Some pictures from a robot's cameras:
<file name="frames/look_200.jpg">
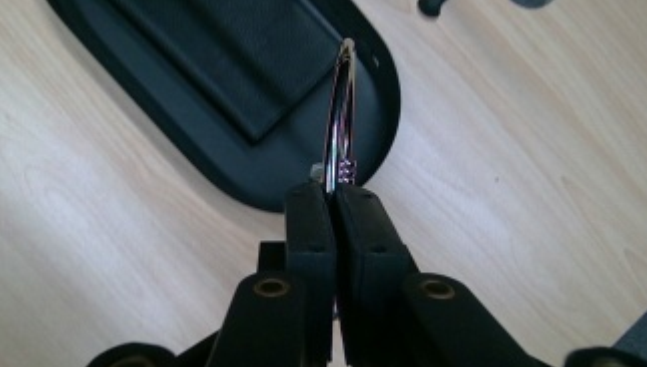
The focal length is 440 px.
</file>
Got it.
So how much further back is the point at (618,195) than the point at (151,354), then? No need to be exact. The extra depth of the point at (618,195) over the point at (151,354) is 30 centimeters.
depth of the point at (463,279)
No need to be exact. As far as I can tell, the point at (463,279) is 33 centimeters from the camera.
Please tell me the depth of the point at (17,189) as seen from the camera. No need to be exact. The point at (17,189) has a depth from the camera of 30 centimeters.
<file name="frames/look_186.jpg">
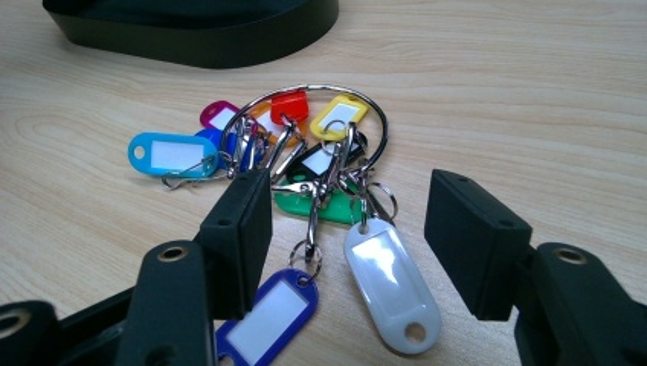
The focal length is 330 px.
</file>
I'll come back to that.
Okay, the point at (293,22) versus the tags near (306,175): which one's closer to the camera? Of the point at (293,22) and the tags near (306,175), nearest the camera position is the tags near (306,175).
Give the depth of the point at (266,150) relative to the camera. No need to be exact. The distance between the lens and the point at (266,150) is 17 centimeters.
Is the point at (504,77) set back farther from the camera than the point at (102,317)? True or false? true
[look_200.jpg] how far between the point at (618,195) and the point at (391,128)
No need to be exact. The direct distance between the point at (618,195) and the point at (391,128) works out to 19 centimeters.
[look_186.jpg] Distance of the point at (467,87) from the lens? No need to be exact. The z-distance from the camera to the point at (467,87) is 19 centimeters.
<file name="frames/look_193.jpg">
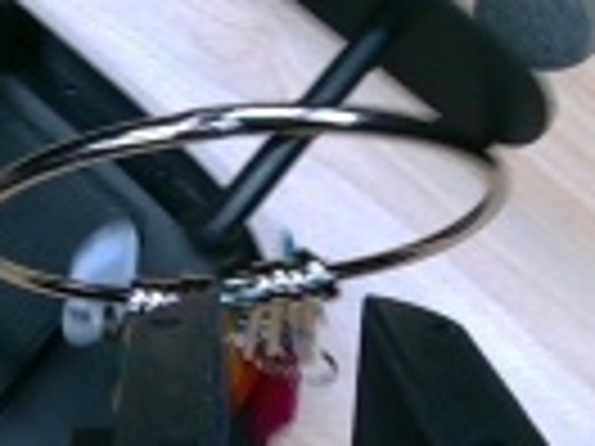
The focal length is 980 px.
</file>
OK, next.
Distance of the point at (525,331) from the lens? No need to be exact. In camera coordinates, the point at (525,331) has a depth of 33 centimeters.
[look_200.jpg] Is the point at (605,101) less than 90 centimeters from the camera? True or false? true
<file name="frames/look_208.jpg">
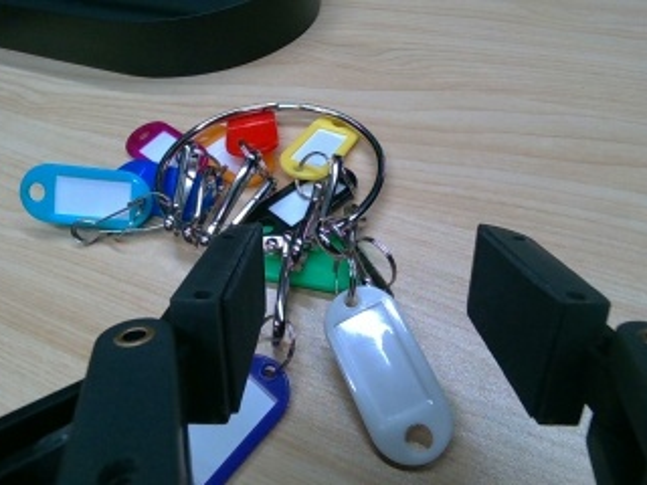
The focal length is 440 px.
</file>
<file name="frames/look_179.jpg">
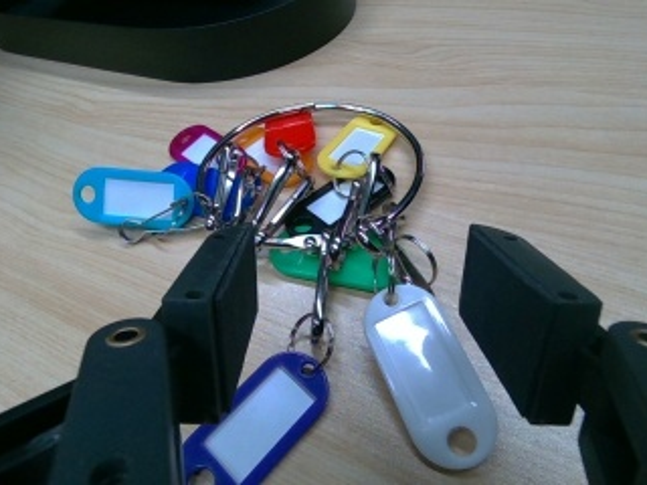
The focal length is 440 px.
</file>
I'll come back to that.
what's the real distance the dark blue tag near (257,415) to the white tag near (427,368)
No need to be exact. As the crow flies, the dark blue tag near (257,415) to the white tag near (427,368) is 5 centimeters.
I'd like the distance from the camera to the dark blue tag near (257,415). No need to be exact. The dark blue tag near (257,415) appears at a camera distance of 12 centimeters.
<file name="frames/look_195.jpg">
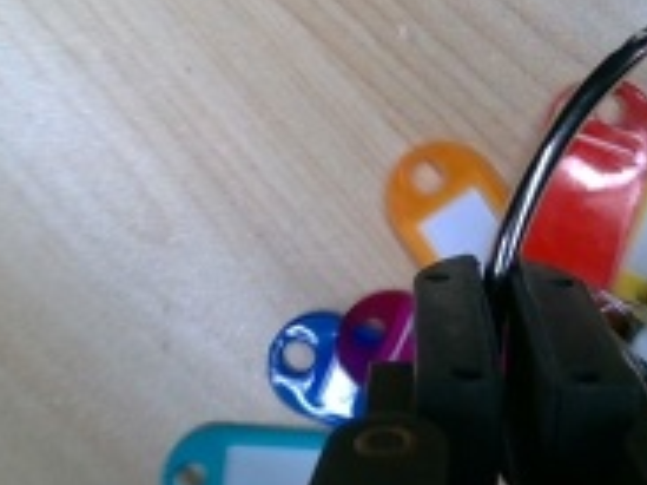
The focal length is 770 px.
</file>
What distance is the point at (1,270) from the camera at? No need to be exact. As far as I can tell, the point at (1,270) is 16 centimeters from the camera.
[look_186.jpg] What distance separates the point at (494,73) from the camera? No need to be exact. The point at (494,73) appears at a camera distance of 20 centimeters.
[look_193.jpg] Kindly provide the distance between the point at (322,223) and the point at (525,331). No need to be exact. The real-world distance between the point at (322,223) and the point at (525,331) is approximately 8 centimeters.
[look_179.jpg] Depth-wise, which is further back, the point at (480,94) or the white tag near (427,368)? Of the point at (480,94) and the white tag near (427,368), the one sitting further away is the point at (480,94).
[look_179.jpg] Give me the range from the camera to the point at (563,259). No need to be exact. Looking through the camera, the point at (563,259) is about 14 centimeters away.
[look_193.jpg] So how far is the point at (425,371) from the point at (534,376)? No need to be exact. The segment joining the point at (425,371) and the point at (534,376) has a length of 25 centimeters.
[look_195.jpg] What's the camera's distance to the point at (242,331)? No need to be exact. Along the camera's viewing axis, the point at (242,331) is 16 centimeters out.
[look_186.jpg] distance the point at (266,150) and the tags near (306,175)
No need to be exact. The point at (266,150) and the tags near (306,175) are 3 centimeters apart.
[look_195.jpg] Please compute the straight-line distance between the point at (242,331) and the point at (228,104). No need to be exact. The point at (242,331) and the point at (228,104) are 4 centimeters apart.
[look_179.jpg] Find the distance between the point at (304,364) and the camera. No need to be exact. The photo places the point at (304,364) at a depth of 13 centimeters.
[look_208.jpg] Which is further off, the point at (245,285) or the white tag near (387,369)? Out of the point at (245,285) and the white tag near (387,369), the one further from the camera is the white tag near (387,369).
